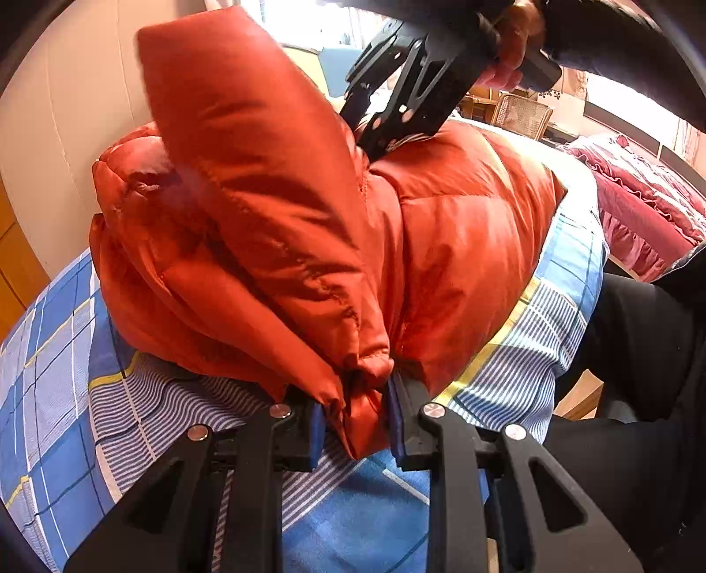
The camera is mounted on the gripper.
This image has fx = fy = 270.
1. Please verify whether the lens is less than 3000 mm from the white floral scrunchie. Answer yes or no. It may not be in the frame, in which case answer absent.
absent
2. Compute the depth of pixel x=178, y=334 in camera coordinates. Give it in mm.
99 mm.
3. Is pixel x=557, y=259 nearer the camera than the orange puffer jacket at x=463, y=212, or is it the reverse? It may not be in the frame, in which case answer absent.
The orange puffer jacket at x=463, y=212.
